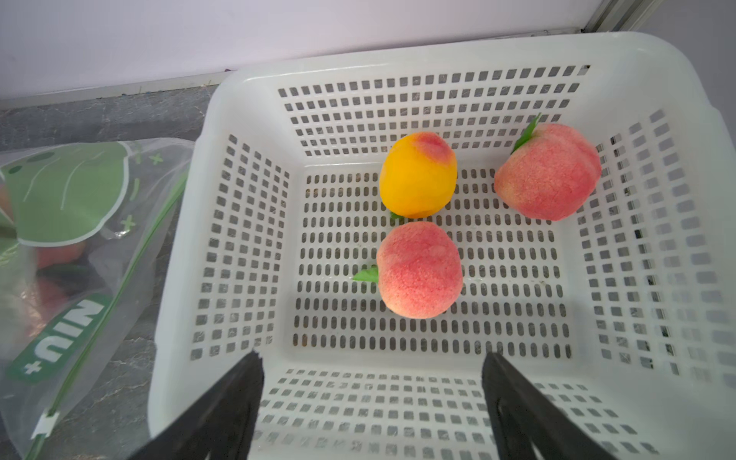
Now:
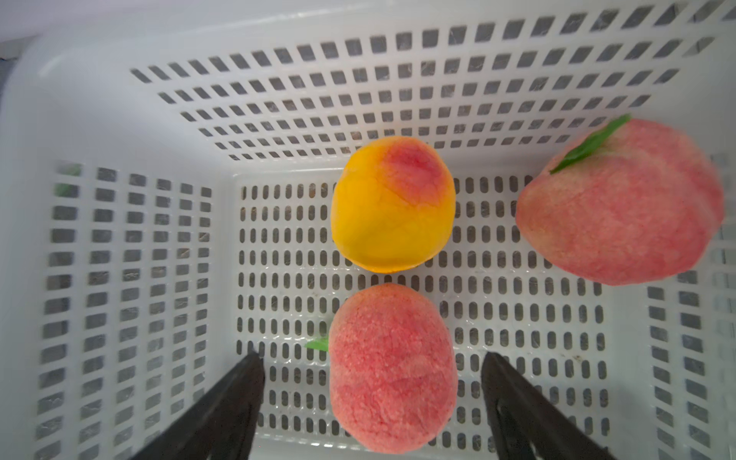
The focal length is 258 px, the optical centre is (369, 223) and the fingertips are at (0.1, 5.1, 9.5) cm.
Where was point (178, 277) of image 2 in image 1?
[269, 224]
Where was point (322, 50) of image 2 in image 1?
[387, 82]
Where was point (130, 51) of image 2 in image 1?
[284, 78]
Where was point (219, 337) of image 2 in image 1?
[286, 277]
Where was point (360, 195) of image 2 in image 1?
[402, 159]
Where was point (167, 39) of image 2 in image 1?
[308, 73]
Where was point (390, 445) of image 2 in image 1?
[425, 294]
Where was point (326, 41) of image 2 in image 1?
[390, 78]
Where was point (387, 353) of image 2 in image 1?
[421, 241]
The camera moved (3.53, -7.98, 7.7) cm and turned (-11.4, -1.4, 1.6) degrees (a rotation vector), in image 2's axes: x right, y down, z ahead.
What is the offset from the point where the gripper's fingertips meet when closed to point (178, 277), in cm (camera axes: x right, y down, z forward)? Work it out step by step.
Match in image 1: (269, 224)
Lens distortion: small
With the camera's turn undone = (269, 224) rotated by (11.4, 1.4, -1.6) degrees = (274, 175)
Shift in y = 175 - 277 = -102 px
Pixels from centre = 175 - 223 = -48 px
Depth = (focal length × move down - pixels from centre × move ahead) / shift = (258 × (-7.98) - (-48) × 7.7) / (-102) = (-2058.84 - (-369.6)) / (-102) = -1689.24 / (-102) = 16.6 cm
Right of the camera ≈ -12.4 cm
Down from the camera ≈ 3.2 cm
Offset = (right, down, depth) - fingertips = (-12.4, 3.2, 16.6) - (0.1, 5.1, 9.5) = (-12.5, -1.9, 7.1) cm
Between the fingers? no
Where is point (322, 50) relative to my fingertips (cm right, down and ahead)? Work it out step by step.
Match in image 1: (387, 82)
Lens distortion: small
With the camera's turn undone = (387, 82) rotated by (11.4, 1.4, -1.6) degrees = (391, 5)
Shift in x = 391 - 322 = 69 px
Pixels from centre = 391 - 369 = 22 px
Depth = (focal length × move right - pixels from centre × move ahead) / shift = (258 × 3.53 - 22 × 7.7) / 69 = (910.74 - 169.4) / 69 = 741.34 / 69 = 10.7 cm
Right of the camera ≈ -2.0 cm
Down from the camera ≈ -6.7 cm
Offset = (right, down, depth) - fingertips = (-2.0, -6.7, 10.7) - (0.1, 5.1, 9.5) = (-2.1, -11.8, 1.2) cm
Between the fingers? no
